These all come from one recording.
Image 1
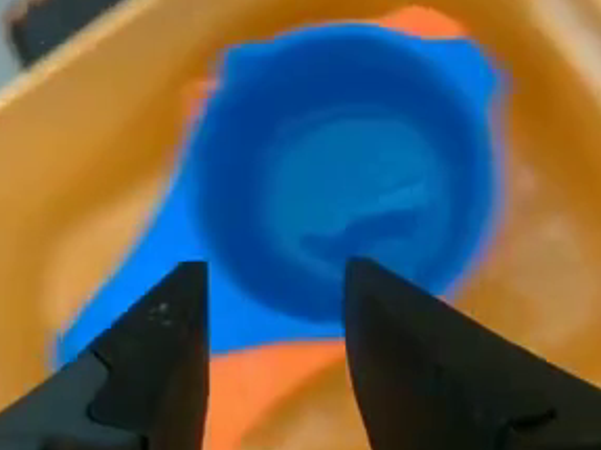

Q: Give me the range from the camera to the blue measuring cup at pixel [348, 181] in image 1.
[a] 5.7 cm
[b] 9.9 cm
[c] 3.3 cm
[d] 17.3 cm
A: [d] 17.3 cm
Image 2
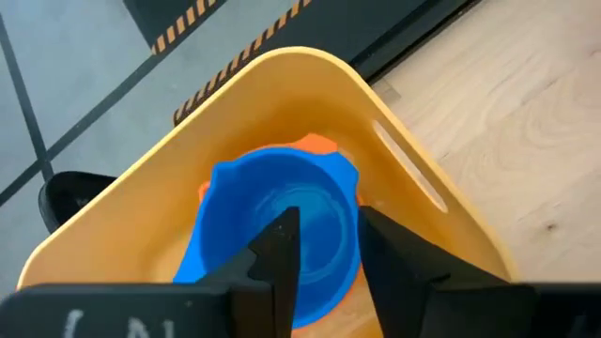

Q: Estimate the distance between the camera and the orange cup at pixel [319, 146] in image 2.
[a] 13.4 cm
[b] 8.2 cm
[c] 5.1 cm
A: [a] 13.4 cm
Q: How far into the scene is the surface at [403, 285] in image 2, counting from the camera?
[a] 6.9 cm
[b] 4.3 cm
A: [a] 6.9 cm
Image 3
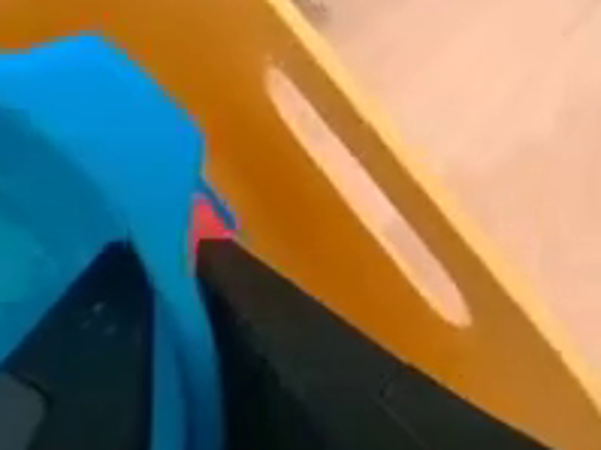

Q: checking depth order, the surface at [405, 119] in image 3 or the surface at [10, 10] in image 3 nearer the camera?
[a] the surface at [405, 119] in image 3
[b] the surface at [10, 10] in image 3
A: [b] the surface at [10, 10] in image 3
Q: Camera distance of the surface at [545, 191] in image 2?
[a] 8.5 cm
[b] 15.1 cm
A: [b] 15.1 cm
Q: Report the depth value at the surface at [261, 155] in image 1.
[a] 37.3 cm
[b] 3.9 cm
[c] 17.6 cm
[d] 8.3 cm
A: [c] 17.6 cm
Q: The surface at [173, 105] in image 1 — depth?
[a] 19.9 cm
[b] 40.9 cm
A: [a] 19.9 cm
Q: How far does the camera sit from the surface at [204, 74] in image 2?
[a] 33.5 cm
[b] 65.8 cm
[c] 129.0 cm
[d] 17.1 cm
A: [c] 129.0 cm
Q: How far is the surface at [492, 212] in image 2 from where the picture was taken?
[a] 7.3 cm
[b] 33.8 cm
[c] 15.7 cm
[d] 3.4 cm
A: [c] 15.7 cm
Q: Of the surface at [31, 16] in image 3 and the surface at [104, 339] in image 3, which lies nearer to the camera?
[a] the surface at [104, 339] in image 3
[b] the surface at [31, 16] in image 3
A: [a] the surface at [104, 339] in image 3
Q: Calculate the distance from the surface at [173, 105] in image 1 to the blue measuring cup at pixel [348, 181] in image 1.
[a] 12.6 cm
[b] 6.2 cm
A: [b] 6.2 cm
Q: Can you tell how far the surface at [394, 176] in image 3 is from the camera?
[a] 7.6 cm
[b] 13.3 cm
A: [b] 13.3 cm
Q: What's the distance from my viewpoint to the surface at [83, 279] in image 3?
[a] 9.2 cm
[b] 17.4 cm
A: [a] 9.2 cm
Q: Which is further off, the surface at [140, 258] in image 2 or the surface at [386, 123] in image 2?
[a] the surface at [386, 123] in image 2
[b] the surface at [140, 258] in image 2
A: [b] the surface at [140, 258] in image 2
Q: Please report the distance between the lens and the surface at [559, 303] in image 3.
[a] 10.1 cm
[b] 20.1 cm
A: [b] 20.1 cm
